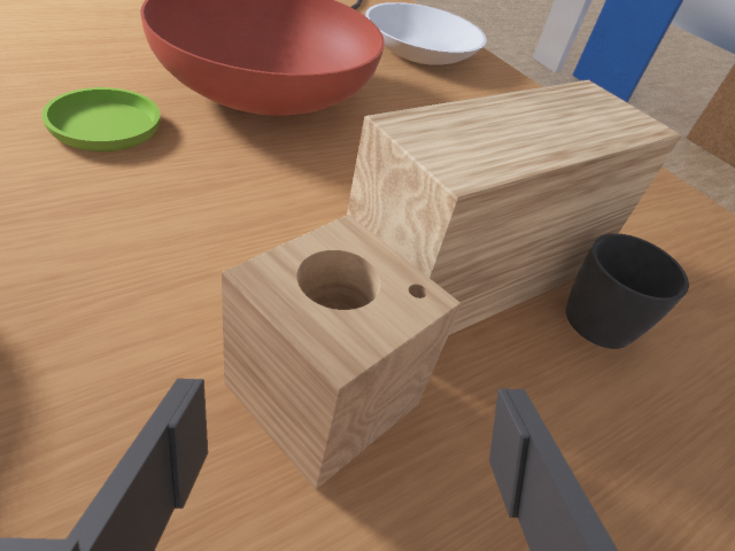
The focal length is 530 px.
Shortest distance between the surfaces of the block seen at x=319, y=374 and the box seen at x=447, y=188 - 1.3 centimetres
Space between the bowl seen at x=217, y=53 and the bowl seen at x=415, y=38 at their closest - 5.5 centimetres
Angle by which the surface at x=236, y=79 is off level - 82°
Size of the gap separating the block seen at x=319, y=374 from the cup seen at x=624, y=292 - 10.1 centimetres
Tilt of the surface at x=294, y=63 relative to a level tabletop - 28°
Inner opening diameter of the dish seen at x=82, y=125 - 6.2 centimetres
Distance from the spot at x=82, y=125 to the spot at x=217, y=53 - 13.4 centimetres
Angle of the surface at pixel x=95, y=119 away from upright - 90°
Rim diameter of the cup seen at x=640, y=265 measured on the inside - 4.4 centimetres
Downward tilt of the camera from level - 43°
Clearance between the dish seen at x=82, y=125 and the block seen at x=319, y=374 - 17.6 centimetres
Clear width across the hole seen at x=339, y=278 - 3.0 centimetres
